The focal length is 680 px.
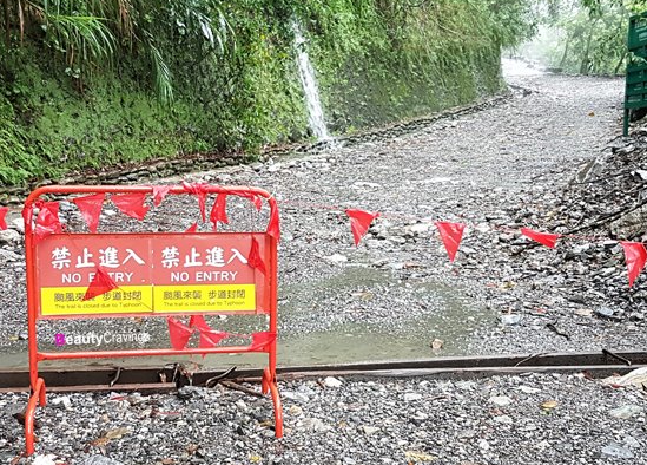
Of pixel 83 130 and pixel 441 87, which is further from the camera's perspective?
pixel 441 87

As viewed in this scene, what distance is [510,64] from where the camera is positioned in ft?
102

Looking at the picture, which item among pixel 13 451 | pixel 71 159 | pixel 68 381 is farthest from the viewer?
pixel 71 159

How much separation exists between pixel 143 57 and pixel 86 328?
4422 millimetres

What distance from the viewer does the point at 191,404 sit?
10.1 ft

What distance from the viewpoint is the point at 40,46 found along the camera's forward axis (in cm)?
679

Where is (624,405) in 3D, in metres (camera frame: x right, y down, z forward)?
(1.36, 0.78, 3.20)

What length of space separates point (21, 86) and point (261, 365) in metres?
4.54

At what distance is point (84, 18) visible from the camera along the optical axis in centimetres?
640

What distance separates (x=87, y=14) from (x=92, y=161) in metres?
1.47

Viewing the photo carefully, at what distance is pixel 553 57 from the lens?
39.0m

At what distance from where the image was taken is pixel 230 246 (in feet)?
9.37

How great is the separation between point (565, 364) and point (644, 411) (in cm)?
55

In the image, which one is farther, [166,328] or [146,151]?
[146,151]

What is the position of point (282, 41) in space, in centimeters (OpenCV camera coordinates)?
(-63, -289, 1021)

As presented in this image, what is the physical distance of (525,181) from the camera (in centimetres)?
813

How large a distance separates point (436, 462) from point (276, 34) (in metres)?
8.39

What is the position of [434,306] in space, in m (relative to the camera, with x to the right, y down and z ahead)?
(0.75, 0.50, 4.70)

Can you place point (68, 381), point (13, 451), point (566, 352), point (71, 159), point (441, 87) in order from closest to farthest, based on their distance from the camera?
point (13, 451) < point (68, 381) < point (566, 352) < point (71, 159) < point (441, 87)

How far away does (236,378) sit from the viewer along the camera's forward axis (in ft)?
10.7

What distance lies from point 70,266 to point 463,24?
47.5 feet

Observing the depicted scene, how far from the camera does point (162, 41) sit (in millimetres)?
7986

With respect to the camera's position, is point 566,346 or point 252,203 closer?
point 566,346
